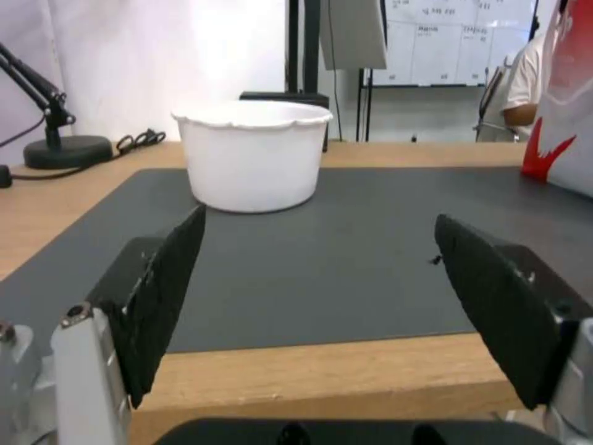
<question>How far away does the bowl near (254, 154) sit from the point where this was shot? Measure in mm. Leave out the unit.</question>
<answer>360</answer>
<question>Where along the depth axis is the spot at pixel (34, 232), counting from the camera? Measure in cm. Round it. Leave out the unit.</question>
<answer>34</answer>
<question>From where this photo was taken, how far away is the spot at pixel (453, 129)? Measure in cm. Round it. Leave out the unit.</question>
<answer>323</answer>
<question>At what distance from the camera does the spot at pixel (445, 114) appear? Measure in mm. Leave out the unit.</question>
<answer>3165</answer>
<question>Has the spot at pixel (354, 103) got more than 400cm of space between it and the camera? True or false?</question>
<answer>false</answer>
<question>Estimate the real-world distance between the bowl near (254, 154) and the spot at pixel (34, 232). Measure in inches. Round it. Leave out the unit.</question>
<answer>10</answer>
